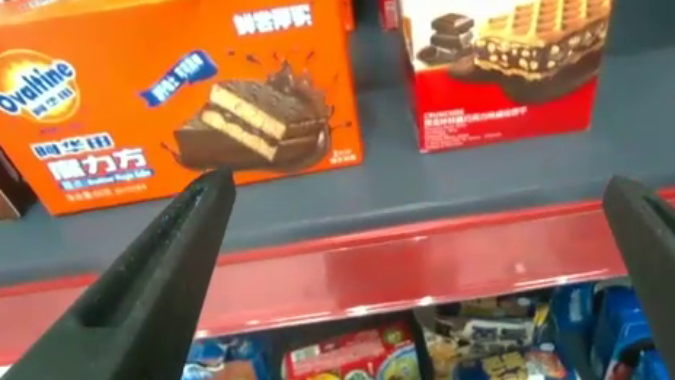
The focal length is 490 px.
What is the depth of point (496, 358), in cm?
43.9
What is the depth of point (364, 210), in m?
0.23
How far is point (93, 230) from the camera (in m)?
0.25
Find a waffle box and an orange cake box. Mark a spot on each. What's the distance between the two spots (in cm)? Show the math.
Waffle box: pixel (502, 6), depth: about 21.9 cm
Orange cake box: pixel (140, 83), depth: about 22.0 cm
Difference across the image: about 16.8 cm
Depth difference = 22.0 - 21.9 = 0.1 cm
Straight-line distance = sqrt(difference across the image^2 + depth difference^2) = sqrt(16.8^2 + 0.1^2) = 16.8 cm
